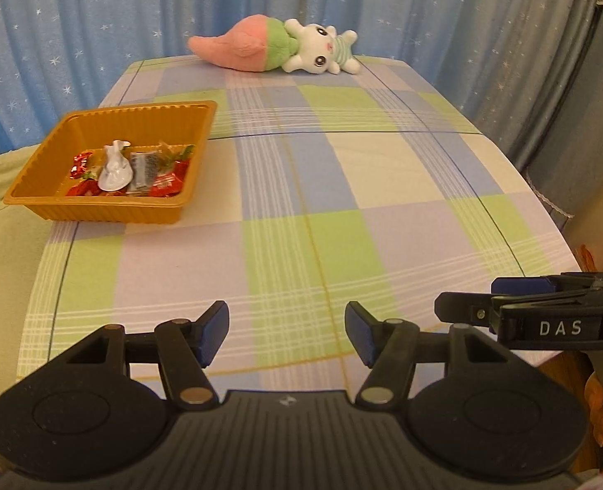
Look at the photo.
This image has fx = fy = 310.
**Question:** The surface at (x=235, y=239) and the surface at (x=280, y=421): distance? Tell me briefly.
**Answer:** About 300 millimetres.

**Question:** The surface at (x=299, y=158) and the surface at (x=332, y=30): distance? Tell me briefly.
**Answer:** About 402 millimetres.

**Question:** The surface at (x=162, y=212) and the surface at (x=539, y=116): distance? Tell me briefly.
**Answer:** About 1547 millimetres.

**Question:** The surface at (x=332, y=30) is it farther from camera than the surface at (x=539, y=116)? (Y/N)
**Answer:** N

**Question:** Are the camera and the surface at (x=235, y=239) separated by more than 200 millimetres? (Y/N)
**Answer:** Y

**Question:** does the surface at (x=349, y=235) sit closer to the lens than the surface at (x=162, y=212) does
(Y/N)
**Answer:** N

